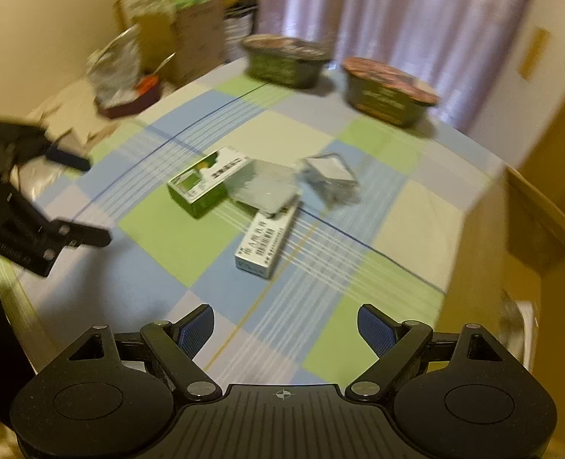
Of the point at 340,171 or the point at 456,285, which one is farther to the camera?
the point at 340,171

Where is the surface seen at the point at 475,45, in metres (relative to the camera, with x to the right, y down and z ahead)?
(0.905, -0.884, 0.864)

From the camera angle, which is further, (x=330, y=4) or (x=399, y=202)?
(x=330, y=4)

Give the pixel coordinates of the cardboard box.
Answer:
(538, 221)

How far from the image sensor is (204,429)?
0.140ft

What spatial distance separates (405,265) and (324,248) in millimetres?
110

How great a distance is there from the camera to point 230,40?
49.70 inches

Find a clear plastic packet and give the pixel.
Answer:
(262, 189)

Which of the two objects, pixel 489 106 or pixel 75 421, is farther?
pixel 489 106

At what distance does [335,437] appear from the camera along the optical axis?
0.041 metres

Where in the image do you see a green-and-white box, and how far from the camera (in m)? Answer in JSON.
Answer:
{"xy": [205, 180], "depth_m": 0.349}

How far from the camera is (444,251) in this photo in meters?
0.357

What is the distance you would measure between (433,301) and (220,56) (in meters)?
1.494

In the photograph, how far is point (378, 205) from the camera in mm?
391

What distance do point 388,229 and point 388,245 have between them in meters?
0.026

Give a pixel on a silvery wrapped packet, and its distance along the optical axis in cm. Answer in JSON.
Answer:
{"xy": [330, 174], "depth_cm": 36.5}

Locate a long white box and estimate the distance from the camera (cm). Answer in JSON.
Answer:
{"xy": [266, 241], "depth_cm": 30.9}

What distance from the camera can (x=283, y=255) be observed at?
0.332 metres

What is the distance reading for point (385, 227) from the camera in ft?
1.214

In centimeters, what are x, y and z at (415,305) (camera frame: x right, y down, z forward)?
(16.3, 9.1, 30.8)

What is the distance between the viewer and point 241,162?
37.2 centimetres

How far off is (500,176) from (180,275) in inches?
17.14
